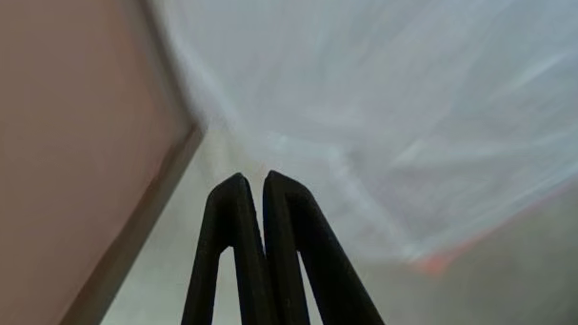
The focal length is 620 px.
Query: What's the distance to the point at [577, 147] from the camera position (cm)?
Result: Roughly 45.5 cm
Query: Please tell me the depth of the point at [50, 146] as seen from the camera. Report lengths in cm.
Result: Roughly 33.8 cm
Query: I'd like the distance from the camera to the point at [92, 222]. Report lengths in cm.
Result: Roughly 36.2 cm
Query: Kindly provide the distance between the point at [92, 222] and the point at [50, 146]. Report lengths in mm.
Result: Roughly 54 mm
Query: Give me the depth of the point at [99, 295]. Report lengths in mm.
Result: Roughly 343 mm
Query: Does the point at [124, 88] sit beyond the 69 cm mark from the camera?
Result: No
